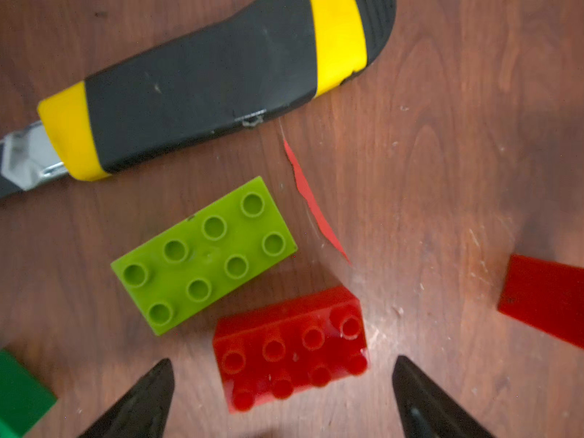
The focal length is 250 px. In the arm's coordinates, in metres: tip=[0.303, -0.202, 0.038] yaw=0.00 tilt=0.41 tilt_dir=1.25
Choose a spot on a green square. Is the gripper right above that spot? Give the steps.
Green square: pixel (221, 247)
Where the gripper would land: (284, 355)
Error right in the picture ~ -0.024 m
Error up in the picture ~ 0.042 m
Picture right, in the arm's axes = (cos(yaw), sin(yaw)) = (cos(0.00), sin(0.00)) = (1.000, 0.000)
Picture up, in the arm's axes = (-sin(yaw), cos(yaw)) = (0.000, 1.000)
Move = error right * picture right + error up * picture up = -0.024 * (1.000, 0.000) + 0.042 * (0.000, 1.000) = (-0.024, 0.042) m
Goal = tip + move = (0.303, -0.202) + (-0.024, 0.042) = (0.279, -0.160) m
Length of the move = sqrt((-0.024)**2 + 0.042**2) = 0.048 m
Lined up (within 0.02 m)? 0.048 >= 0.02, so no
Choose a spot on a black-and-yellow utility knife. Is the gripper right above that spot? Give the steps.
Black-and-yellow utility knife: pixel (243, 70)
Where the gripper would land: (284, 355)
Error right in the picture ~ -0.014 m
Error up in the picture ~ 0.106 m
Picture right, in the arm's axes = (cos(yaw), sin(yaw)) = (cos(0.00), sin(0.00)) = (1.000, 0.000)
Picture up, in the arm's axes = (-sin(yaw), cos(yaw)) = (0.000, 1.000)
Move = error right * picture right + error up * picture up = -0.014 * (1.000, 0.000) + 0.106 * (0.000, 1.000) = (-0.014, 0.106) m
Goal = tip + move = (0.303, -0.202) + (-0.014, 0.106) = (0.289, -0.096) m
Length of the move = sqrt((-0.014)**2 + 0.106**2) = 0.107 m
Lined up (within 0.02 m)? 0.107 >= 0.02, so no
